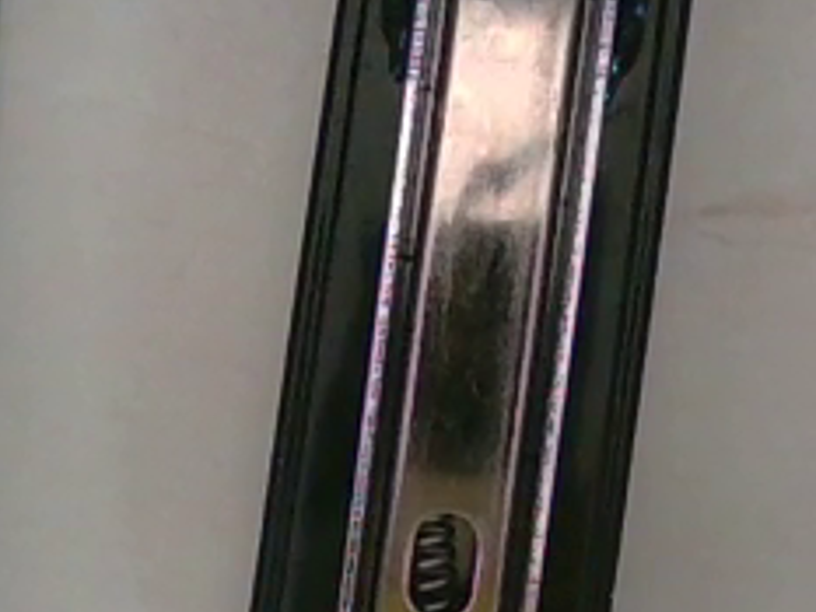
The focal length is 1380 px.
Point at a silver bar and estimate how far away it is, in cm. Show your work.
Location: (513, 8)
Endpoints: (393, 227), (577, 251)
Apparent size = √((577 − 393)² + (251 − 227)²) = 186 px
Physical size ≈ 1.5 cm
Distance from the camera = focal length × physical size / apparent size = 1380 × 1.5 / 186 = 11.1 cm
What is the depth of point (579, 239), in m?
0.114
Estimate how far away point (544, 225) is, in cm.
11.3
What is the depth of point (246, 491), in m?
0.142
